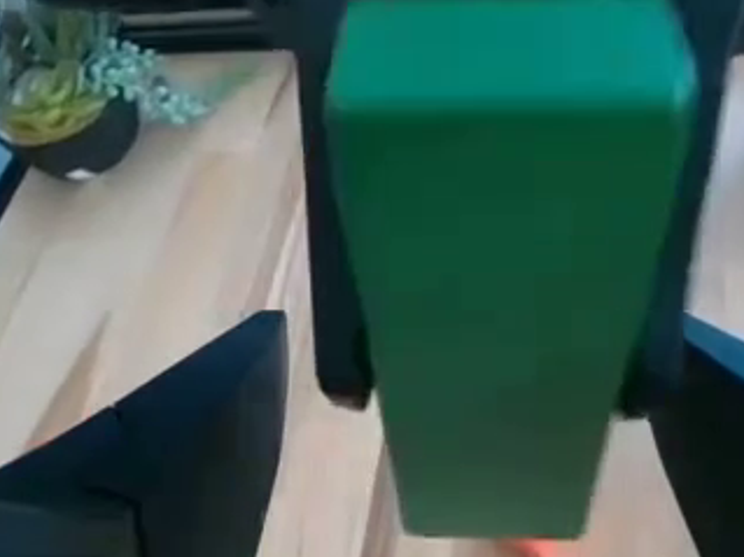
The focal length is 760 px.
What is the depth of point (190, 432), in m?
0.069
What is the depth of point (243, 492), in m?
0.085
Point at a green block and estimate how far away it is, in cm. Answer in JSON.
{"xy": [511, 89], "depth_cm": 5.7}
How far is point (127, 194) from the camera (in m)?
0.551
